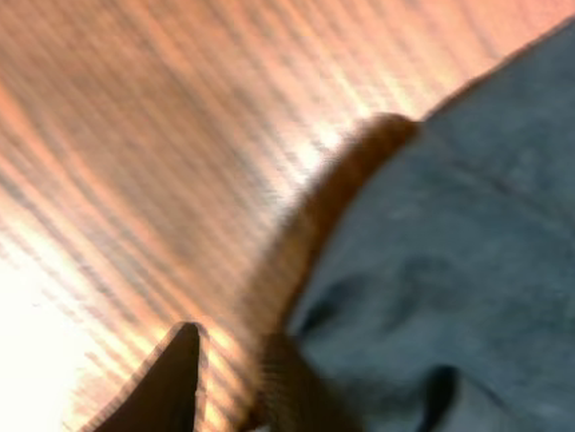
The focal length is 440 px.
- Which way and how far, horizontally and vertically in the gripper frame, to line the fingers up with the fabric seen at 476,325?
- It's 84 mm right and 34 mm down.
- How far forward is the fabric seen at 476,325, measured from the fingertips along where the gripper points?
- 43 mm.
